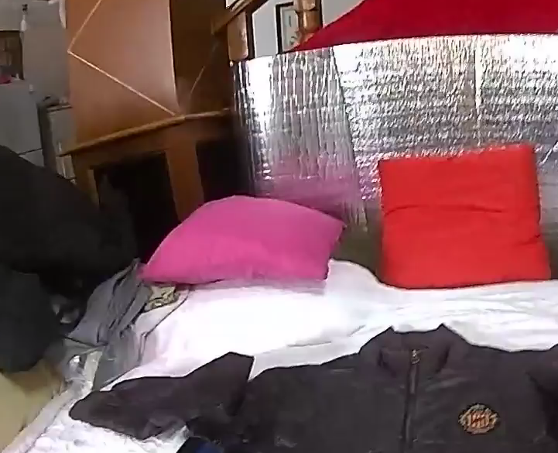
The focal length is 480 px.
Tell me the distance from the viewpoint to the surface at (178, 414). -> Roughly 55.2 centimeters.
please estimate depth for the surface at (111, 235) -> I'd estimate 101.3 centimeters.
What's the camera's distance to the surface at (192, 170)? -> Roughly 121.3 centimeters.
Give the depth of the surface at (422, 448) relative to the camera. -> It's 47.0 centimeters away.
What depth would a depth sensor at the camera report for the surface at (114, 222)? -> About 106.7 centimeters.
What's the distance to the surface at (118, 8) from the camera position? -> Roughly 115.2 centimeters.
